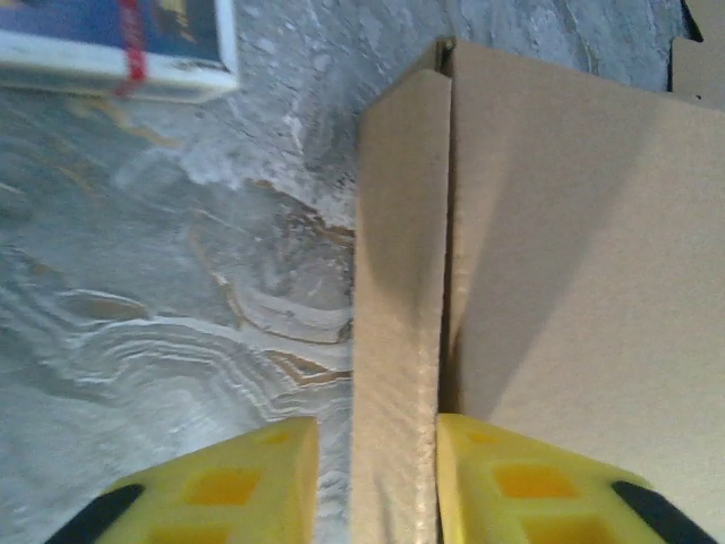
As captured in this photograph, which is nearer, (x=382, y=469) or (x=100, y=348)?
(x=100, y=348)

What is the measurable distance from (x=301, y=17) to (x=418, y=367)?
8.9 cm

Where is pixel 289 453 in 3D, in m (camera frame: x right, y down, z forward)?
(-0.013, 0.030, 0.073)

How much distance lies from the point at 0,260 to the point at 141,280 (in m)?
0.02

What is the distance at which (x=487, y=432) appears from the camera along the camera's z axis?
3.13 inches

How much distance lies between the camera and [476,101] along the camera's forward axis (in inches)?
3.75

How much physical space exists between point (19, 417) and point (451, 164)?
9.6 cm

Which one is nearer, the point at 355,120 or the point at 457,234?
the point at 457,234

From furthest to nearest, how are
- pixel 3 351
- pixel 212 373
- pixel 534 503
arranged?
1. pixel 212 373
2. pixel 3 351
3. pixel 534 503

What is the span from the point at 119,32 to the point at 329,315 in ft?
0.27

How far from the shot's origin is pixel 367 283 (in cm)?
12.0

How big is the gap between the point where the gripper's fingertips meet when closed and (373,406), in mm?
23

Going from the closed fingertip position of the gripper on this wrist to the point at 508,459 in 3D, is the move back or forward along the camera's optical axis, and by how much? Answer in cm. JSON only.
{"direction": "back", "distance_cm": 2.3}

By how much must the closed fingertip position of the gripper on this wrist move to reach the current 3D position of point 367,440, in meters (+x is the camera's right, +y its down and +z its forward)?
(-0.001, 0.010, 0.028)

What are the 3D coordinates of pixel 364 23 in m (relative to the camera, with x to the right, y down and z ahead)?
(-0.001, -0.069, 0.123)

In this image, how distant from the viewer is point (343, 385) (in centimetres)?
13.3

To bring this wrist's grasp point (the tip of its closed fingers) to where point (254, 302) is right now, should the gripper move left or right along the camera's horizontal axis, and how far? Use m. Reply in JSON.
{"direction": "left", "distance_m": 0.030}

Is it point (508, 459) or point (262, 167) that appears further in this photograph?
point (262, 167)

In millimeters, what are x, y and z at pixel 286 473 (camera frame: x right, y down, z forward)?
(-12, 30, 67)

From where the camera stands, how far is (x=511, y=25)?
0.551 feet

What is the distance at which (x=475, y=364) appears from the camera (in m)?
0.10

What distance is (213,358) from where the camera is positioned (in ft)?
0.34

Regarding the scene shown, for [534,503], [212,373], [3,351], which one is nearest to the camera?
[534,503]

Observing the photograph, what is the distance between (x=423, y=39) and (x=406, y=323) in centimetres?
9.4

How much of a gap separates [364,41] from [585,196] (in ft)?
0.24

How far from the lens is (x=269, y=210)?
11.0cm

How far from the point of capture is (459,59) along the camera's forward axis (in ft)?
0.31
